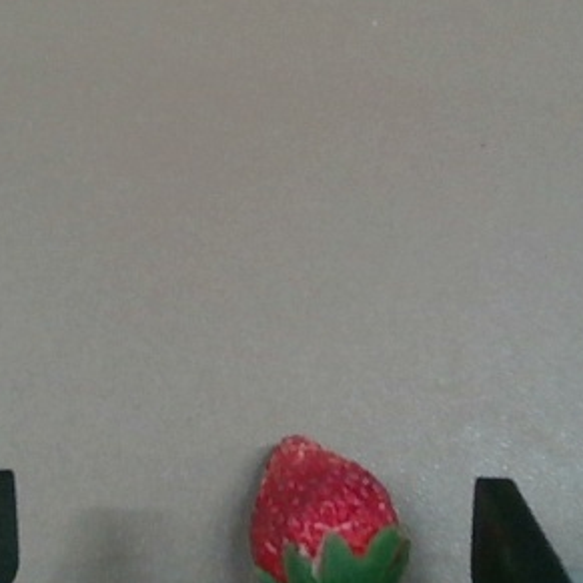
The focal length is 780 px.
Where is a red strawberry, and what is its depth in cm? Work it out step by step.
Pixel: (325, 537)
Edges: (255, 503), (399, 574)
Apparent size = √((399 − 255)² + (574 − 503)²) = 161 px
Real size ≈ 3.2 cm
Distance = focal length × real size ÷ apparent size = 780 × 3.2 ÷ 161 = 15.5 cm
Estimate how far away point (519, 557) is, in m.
0.120
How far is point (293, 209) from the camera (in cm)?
20.3
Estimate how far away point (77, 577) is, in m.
0.162
